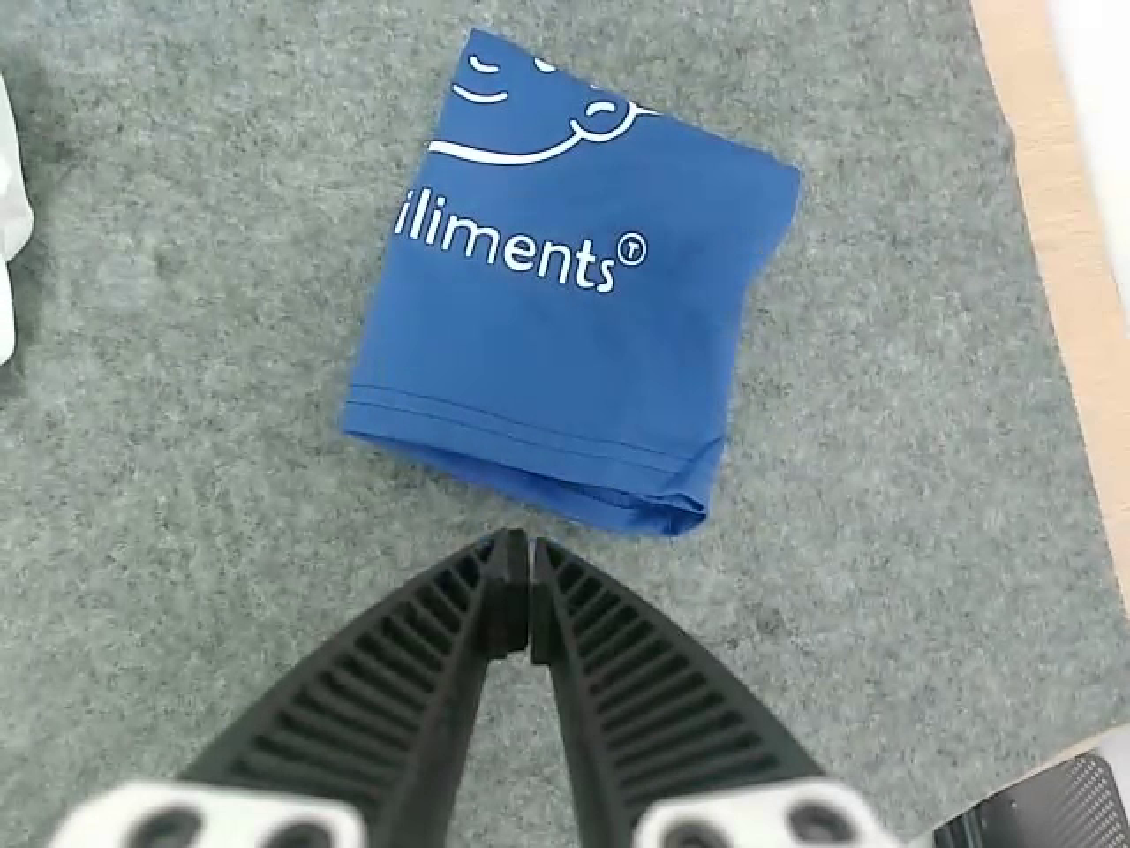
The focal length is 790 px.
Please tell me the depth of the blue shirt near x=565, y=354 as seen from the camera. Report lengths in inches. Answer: 11.1 inches
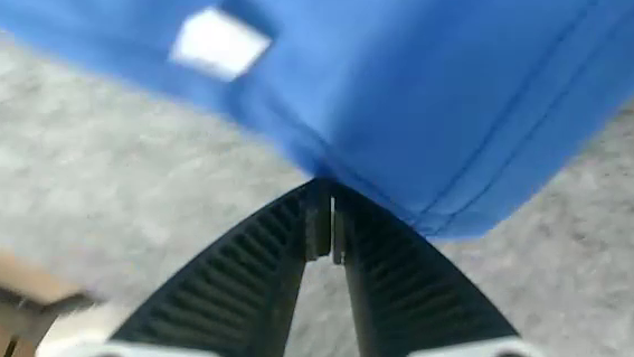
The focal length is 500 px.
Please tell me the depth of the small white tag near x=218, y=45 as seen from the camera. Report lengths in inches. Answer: 4.6 inches
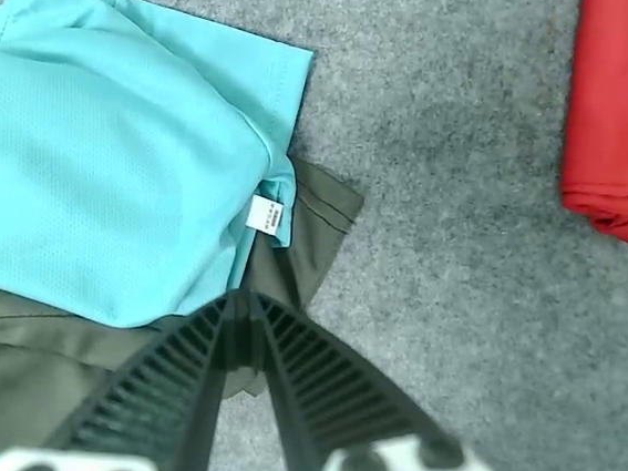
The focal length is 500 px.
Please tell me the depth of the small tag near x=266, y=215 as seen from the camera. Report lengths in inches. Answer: 7.8 inches
